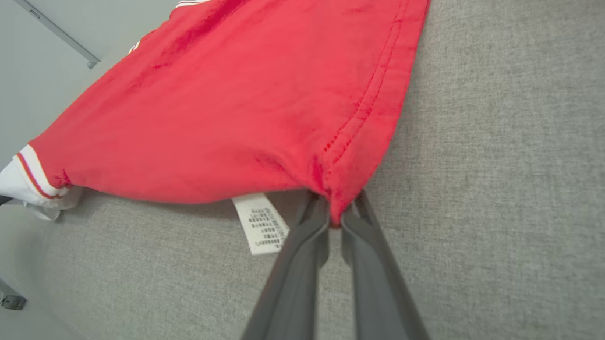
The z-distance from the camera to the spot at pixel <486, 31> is 0.138 metres.
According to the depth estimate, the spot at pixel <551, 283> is 0.089 metres from the camera.
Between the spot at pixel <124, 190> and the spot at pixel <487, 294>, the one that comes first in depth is the spot at pixel <487, 294>.
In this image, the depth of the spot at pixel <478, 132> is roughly 0.119 metres.
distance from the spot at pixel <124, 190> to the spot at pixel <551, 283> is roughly 0.234 metres
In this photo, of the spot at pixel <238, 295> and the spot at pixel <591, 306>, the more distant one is the spot at pixel <238, 295>.
